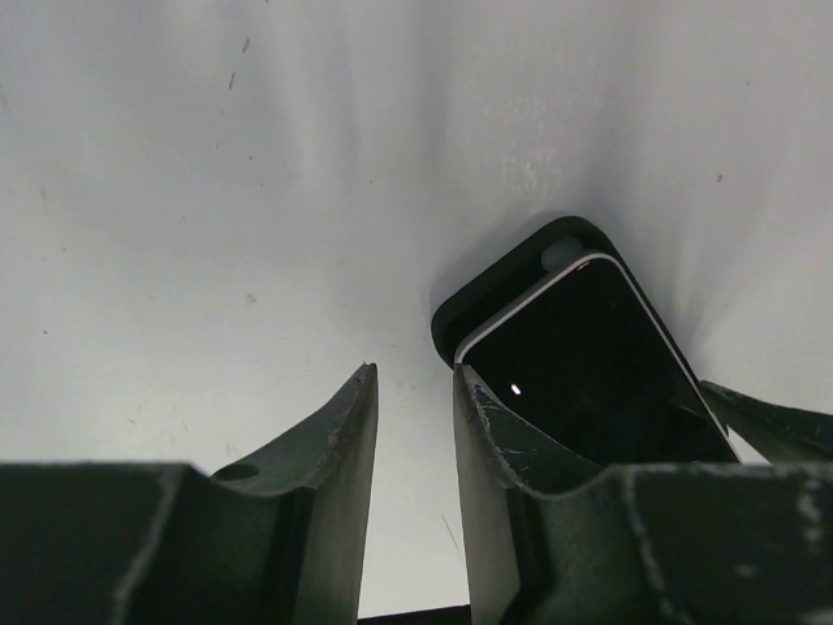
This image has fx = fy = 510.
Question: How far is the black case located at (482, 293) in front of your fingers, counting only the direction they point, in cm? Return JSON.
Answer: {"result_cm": 4.5}

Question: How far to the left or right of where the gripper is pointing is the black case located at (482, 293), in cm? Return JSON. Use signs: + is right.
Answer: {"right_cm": 2.5}

